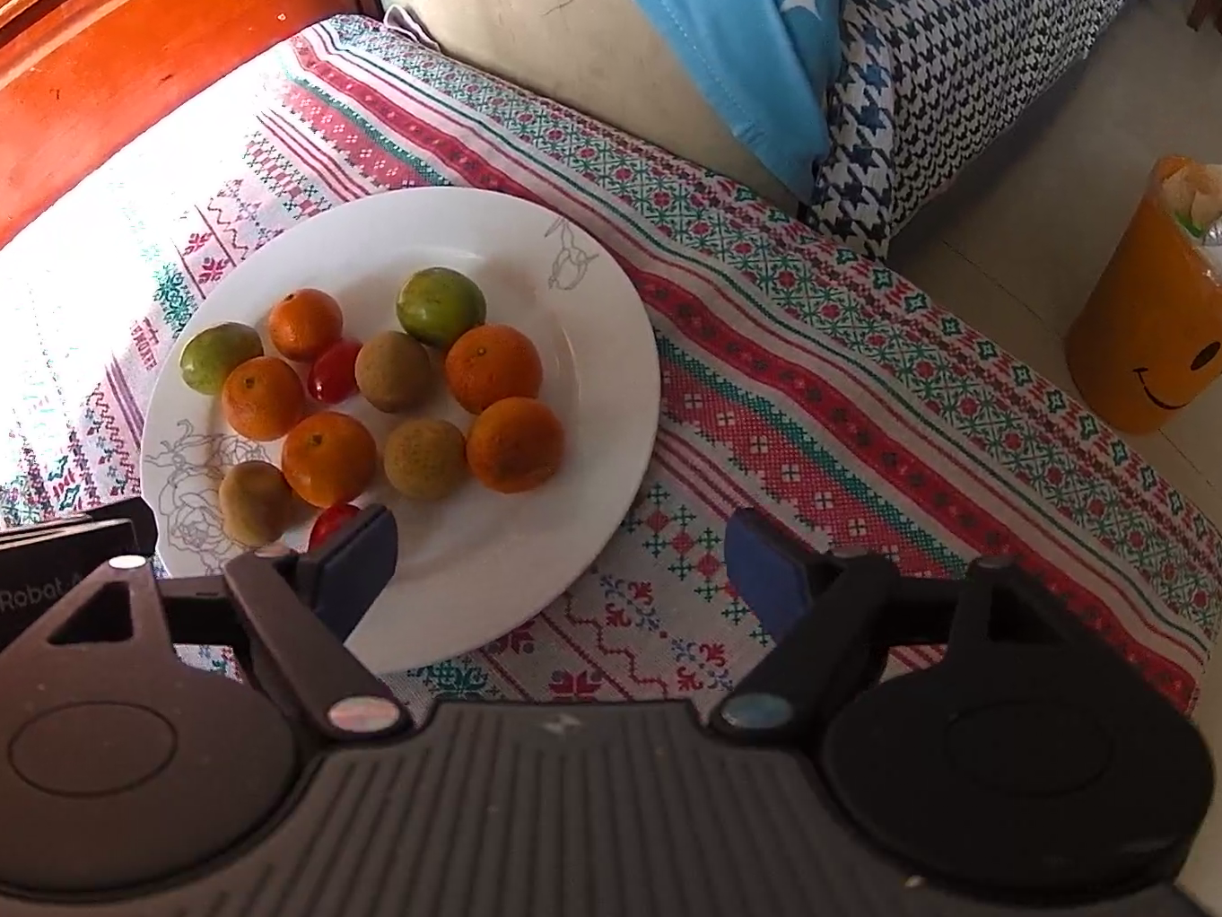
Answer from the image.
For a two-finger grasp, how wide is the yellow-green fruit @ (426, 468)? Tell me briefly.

Around 2.6 cm across.

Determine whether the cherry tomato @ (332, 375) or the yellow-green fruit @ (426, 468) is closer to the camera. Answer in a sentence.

The yellow-green fruit sits closer.

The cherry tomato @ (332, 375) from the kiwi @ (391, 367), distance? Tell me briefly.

Roughly 2.7 cm in a straight line.

